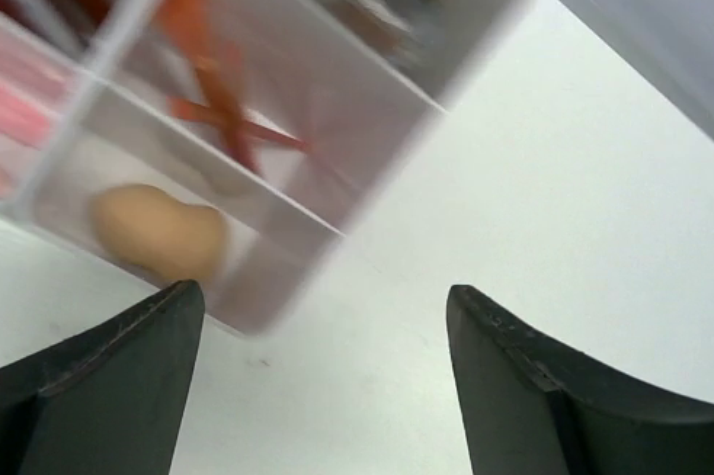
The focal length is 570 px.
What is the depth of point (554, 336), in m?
0.36
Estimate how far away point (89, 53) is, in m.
0.22
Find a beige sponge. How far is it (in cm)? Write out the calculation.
Position in the image: (160, 234)
Endpoints: (91, 209), (224, 259)
Apparent span = sqrt((224 - 91)^2 + (259 - 209)^2) = 142 px
True span: about 5.8 cm
Depth = focal length * true span / apparent span = 570 * 5.8 / 142 = 23.3 cm
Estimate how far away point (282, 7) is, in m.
0.18
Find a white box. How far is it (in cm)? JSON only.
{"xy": [474, 47], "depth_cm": 19.0}
